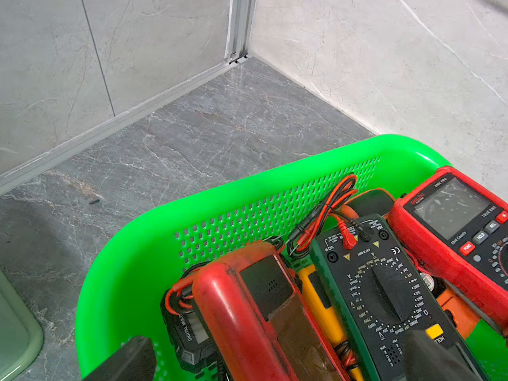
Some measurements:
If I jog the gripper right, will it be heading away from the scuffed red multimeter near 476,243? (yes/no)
no

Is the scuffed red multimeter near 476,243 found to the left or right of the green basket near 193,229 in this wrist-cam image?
right

